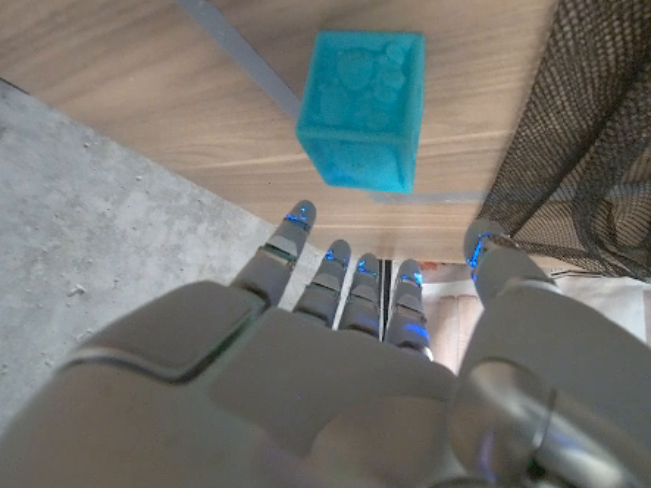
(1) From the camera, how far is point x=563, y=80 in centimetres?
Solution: In camera coordinates, point x=563, y=80 has a depth of 15.0 centimeters.
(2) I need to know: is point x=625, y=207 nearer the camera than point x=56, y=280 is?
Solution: yes
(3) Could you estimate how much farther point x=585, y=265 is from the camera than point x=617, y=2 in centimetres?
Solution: How much farther point x=585, y=265 is than point x=617, y=2 from the camera: 27.5 centimeters.
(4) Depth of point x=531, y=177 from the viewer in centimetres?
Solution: The image puts point x=531, y=177 at a depth of 23.1 centimeters.
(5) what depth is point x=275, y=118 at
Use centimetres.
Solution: The depth of point x=275, y=118 is 25.3 centimeters.
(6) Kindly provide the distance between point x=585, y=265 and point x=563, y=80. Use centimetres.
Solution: The actual distance between point x=585, y=265 and point x=563, y=80 is close to 34.6 centimeters.
